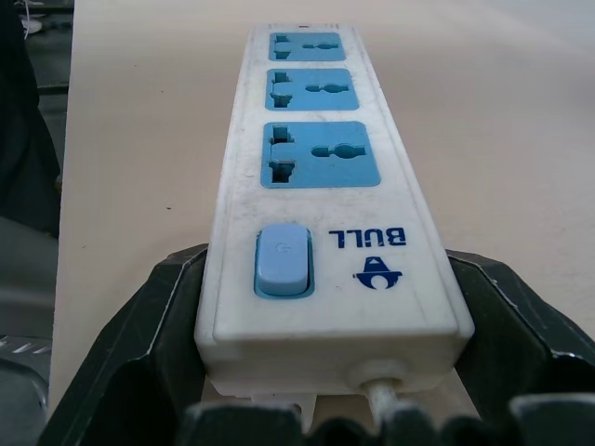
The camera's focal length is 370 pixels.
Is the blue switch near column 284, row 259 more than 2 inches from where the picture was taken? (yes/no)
yes
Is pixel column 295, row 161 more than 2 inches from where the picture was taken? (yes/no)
yes
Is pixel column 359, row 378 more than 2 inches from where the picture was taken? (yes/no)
yes
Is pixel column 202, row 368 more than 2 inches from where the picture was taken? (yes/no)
yes
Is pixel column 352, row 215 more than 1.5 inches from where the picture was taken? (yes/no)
yes
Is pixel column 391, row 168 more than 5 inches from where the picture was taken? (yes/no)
no
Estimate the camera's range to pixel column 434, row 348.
I'd estimate 3 inches.
